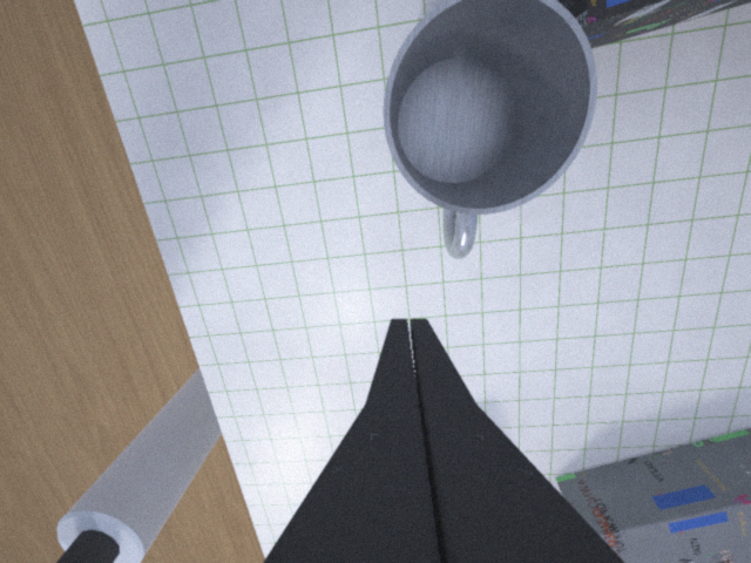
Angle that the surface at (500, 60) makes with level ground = 87 deg
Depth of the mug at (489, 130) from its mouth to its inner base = 9 cm
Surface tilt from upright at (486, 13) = 1 deg
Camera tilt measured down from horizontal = 69 deg
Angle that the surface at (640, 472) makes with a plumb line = 0 deg
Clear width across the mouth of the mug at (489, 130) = 8 cm
